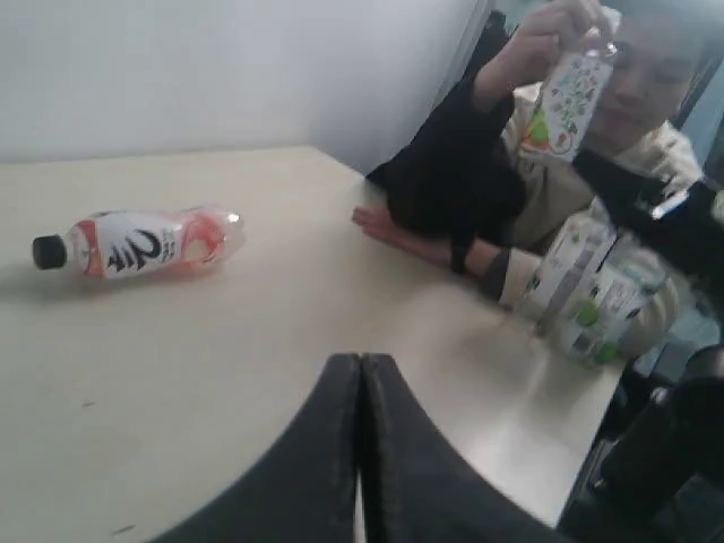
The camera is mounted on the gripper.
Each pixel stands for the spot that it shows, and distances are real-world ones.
Distance (the spot at pixel (277, 29), the spot at pixel (261, 180)) ... 9.8 inches
the spot at pixel (388, 310) z distance from camera ... 26.4 inches
depth reading for the white-labelled bottle at (571, 95) ... 19.7 inches
